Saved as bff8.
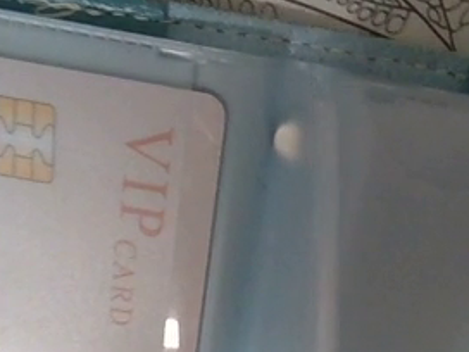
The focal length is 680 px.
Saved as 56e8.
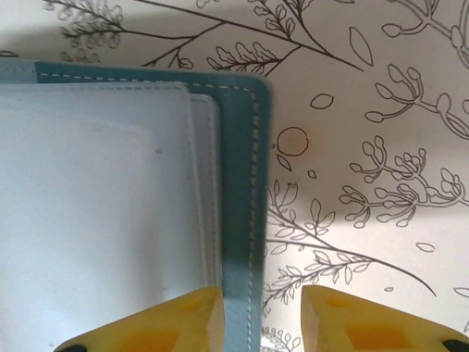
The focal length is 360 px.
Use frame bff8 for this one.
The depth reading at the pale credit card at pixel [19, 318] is 110 millimetres.
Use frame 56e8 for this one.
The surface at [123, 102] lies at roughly 91 millimetres from the camera.
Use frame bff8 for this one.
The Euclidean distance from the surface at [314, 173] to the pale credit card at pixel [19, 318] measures 53 millimetres.
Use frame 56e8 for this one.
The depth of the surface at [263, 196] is 106 millimetres.
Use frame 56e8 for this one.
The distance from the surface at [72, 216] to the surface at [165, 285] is 34 millimetres.
